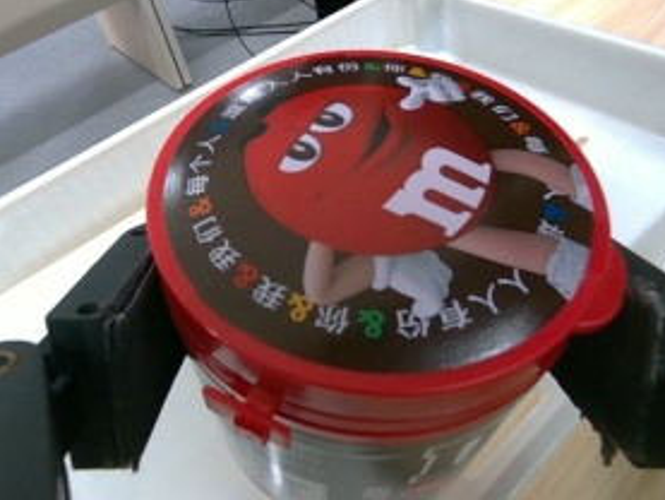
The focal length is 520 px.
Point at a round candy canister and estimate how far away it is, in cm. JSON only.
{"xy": [370, 212], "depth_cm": 7.3}
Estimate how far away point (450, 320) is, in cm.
6.3
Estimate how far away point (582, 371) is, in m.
0.085
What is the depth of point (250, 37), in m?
1.734
